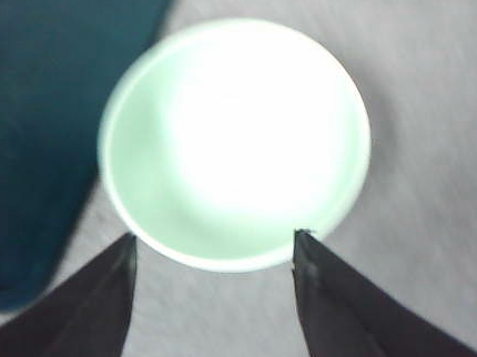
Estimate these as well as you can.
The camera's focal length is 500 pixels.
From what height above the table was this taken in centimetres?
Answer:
28.8 cm.
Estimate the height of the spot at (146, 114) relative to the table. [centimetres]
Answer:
2.4 cm.
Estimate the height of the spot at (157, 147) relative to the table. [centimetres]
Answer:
0.0 cm.
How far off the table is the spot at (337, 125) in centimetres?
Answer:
1.9 cm.
